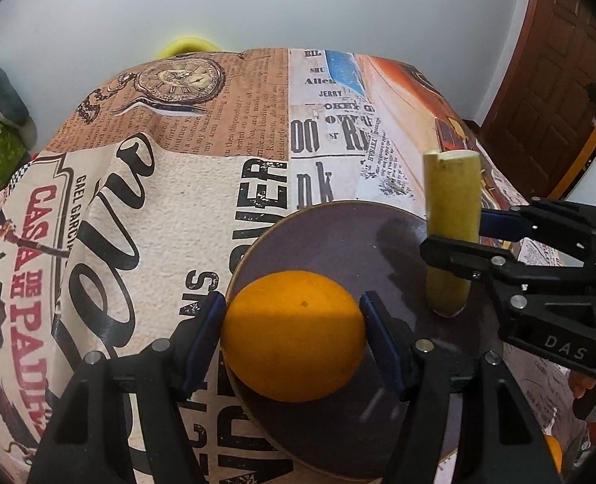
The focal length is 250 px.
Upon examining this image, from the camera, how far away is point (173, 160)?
8.28 inches

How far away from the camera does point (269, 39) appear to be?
2.696ft

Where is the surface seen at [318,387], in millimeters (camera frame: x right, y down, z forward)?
(9, 61, 92)

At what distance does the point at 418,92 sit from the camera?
1.024ft

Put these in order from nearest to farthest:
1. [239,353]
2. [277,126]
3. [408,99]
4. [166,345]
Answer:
[166,345] → [239,353] → [277,126] → [408,99]

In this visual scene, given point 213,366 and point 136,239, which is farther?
point 136,239

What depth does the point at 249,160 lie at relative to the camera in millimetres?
224

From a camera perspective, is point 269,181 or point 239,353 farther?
point 269,181

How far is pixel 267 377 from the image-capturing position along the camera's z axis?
0.090 m

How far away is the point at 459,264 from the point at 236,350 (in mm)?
107

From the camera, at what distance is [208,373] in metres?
0.122

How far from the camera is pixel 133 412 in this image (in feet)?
0.326

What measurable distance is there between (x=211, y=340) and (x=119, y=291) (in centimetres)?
10.2

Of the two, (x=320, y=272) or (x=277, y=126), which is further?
(x=277, y=126)

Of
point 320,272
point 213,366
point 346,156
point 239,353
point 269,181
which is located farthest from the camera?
point 346,156

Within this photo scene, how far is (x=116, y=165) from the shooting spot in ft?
0.540

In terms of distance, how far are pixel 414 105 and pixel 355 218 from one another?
0.233 meters

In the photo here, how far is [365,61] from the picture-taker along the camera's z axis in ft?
1.097

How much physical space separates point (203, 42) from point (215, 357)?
111.9 cm

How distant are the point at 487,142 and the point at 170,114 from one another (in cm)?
224.5

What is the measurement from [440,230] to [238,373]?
122mm

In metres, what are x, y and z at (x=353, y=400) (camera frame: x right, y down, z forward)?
(0.032, 0.090, 0.119)

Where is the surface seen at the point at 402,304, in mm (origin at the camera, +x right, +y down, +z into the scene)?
(70, 43, 157)
